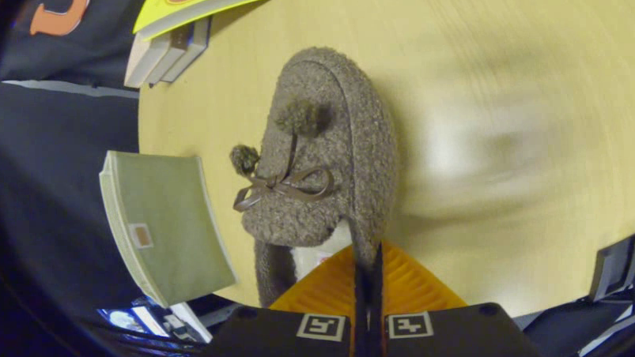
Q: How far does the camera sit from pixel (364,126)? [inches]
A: The camera is separated from pixel (364,126) by 4.8 in.
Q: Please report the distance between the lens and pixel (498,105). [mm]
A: Measured from the camera, pixel (498,105) is 164 mm away.
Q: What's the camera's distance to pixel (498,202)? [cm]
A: Along the camera's viewing axis, pixel (498,202) is 17.3 cm out.
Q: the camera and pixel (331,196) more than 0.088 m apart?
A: yep
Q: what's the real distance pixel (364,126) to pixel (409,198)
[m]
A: The straight-line distance between pixel (364,126) and pixel (409,198) is 0.123 m.
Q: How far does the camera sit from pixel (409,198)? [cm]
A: Pixel (409,198) sits 21.8 cm from the camera.
